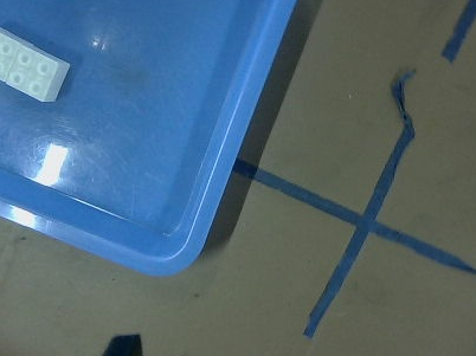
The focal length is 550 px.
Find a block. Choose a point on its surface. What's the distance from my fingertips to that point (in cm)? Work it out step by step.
Where the fingertips would meet: pixel (306, 344), depth: about 16.0 cm
Block: pixel (1, 54), depth: about 40.6 cm
Forward = object depth - fingertip depth = 40.6 - 16.0 = 24.6 cm
Right of the fingertips: about -20.7 cm
Down from the fingertips: about -12.5 cm
Straight-line distance = sqrt(forward^2 + right^2 + down^2) = sqrt(24.6^2 + (-20.7)^2 + (-12.5)^2) = 34.5 cm
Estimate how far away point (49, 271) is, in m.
0.444
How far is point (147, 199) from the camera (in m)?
0.429
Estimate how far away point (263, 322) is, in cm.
42.9
